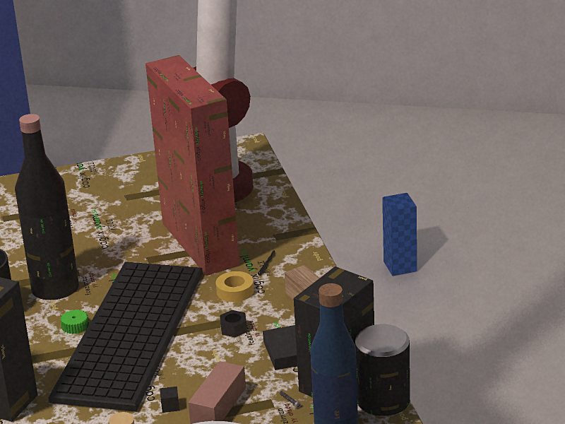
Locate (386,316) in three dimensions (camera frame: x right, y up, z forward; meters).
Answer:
(0.261, -0.263, 3.798)

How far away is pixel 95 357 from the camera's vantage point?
2.216 m

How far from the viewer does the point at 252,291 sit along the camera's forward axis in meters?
2.366

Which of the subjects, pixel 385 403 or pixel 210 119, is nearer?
pixel 385 403

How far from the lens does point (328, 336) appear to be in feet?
6.459

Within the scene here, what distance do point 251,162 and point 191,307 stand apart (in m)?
0.467

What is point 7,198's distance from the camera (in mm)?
2672

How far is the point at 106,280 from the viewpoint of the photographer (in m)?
2.425

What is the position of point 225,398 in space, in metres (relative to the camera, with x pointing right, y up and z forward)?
(-0.079, -0.259, 2.099)

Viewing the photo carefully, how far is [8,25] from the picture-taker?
12.370 ft

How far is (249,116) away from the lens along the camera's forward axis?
15.711 feet

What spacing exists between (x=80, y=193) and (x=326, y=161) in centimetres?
190.2

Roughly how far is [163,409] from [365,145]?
254.2 centimetres

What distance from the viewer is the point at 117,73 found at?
4.975m

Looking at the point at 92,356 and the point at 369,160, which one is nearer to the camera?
the point at 92,356

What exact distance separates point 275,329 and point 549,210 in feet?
6.890
